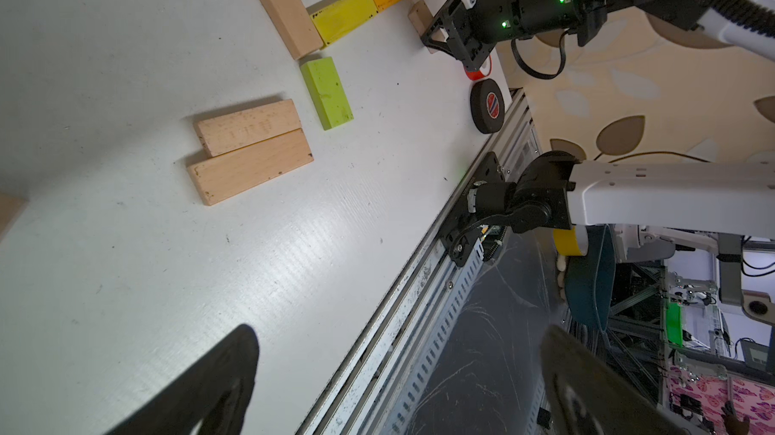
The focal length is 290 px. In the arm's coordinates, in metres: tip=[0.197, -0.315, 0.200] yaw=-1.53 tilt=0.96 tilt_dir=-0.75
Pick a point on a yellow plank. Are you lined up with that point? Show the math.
Yellow plank: pixel (339, 18)
Where the gripper would land, going straight down: (234, 275)
Gap right in the image: about 0.072 m
Gap up in the image: about 0.227 m
Image right, in the arm's axes = (cos(yaw), sin(yaw)) = (cos(-1.53), sin(-1.53)) = (0.041, -0.999)
Image up, in the arm's axes = (-sin(yaw), cos(yaw)) = (0.999, 0.041)
Move = gap right * image right + gap up * image up = 0.072 * (0.041, -0.999) + 0.227 * (0.999, 0.041) = (0.230, -0.063) m
New position = tip + move = (0.197, -0.315) + (0.230, -0.063) = (0.427, -0.378) m
Distance to move = sqrt(0.230^2 + (-0.063)^2) = 0.238 m
Lined up (within 0.02 m)? 0.238 >= 0.02, so no
